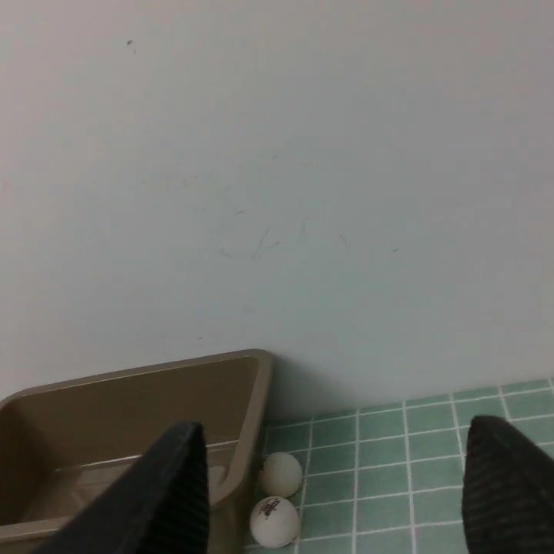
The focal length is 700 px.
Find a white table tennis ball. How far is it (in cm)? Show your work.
Pixel: (273, 514)
Opposite edges: (249, 522), (298, 522)
Size in pixels = 298 − 249 = 49 px
Physical size ≈ 3.9 cm
Distance from the camera = focal length × physical size / size in pixels = 700 × 3.9 / 49 = 55.7 cm
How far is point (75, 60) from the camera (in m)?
0.593
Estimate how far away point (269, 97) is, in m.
0.594
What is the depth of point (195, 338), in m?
0.709
